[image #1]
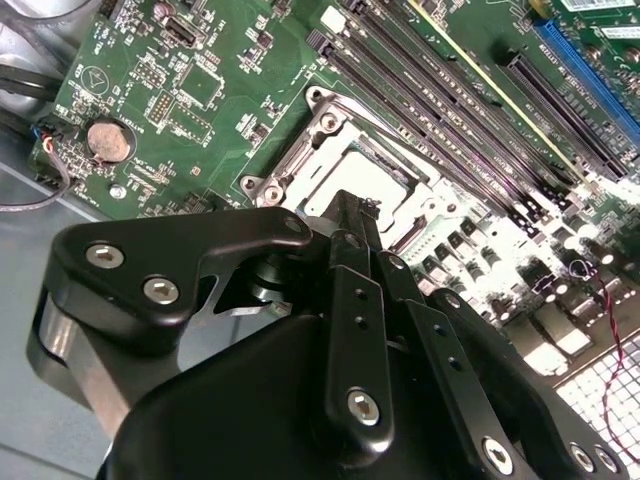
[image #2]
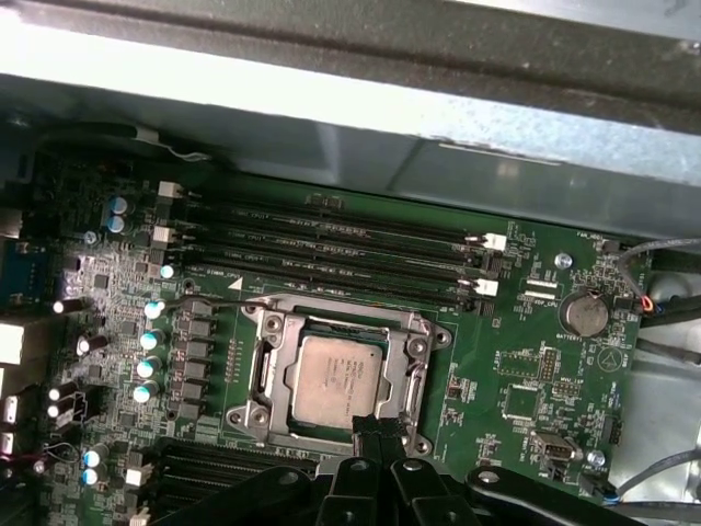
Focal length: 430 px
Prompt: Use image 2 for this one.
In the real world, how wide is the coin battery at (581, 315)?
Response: 2.3 centimeters.

